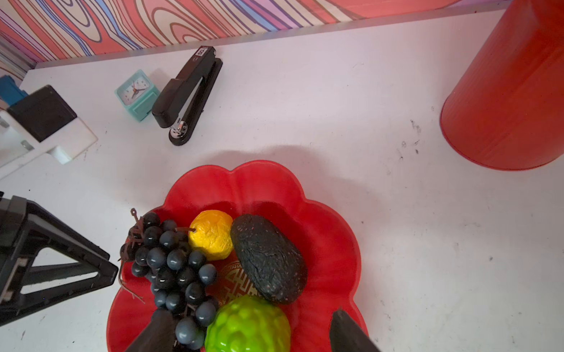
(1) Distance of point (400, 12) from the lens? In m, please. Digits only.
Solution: 0.383
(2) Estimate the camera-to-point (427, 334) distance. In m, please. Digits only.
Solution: 0.224
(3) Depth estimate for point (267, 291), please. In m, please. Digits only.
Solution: 0.208
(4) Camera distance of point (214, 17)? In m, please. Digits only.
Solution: 0.419
